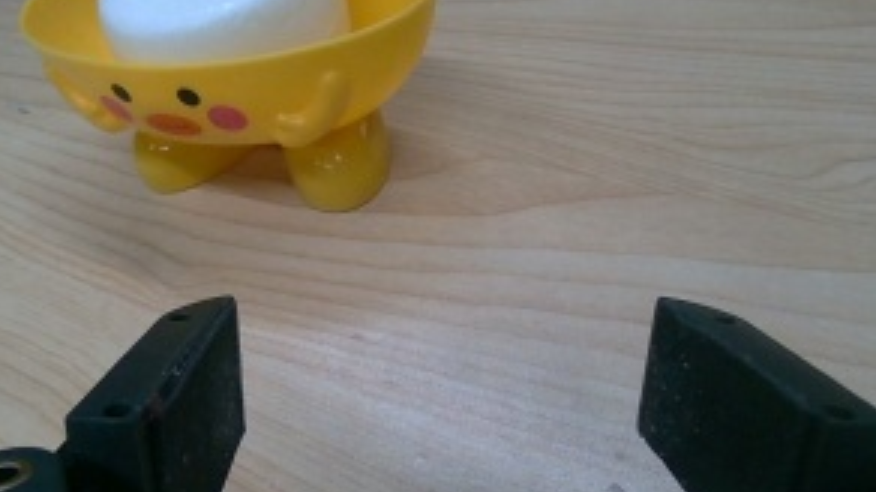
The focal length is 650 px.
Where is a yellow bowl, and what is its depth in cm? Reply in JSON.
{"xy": [295, 100], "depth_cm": 15.8}
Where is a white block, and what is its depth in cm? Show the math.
Position in the image: (190, 10)
Edge pixels: (100, 10), (346, 10)
Size in the image = 346 − 100 = 246 px
Real size ≈ 6.3 cm
Depth = focal length × real size ÷ size in the image = 650 × 6.3 ÷ 246 = 16.6 cm
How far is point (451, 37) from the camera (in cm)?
24.1
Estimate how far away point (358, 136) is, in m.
0.184
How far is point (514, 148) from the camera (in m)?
0.199
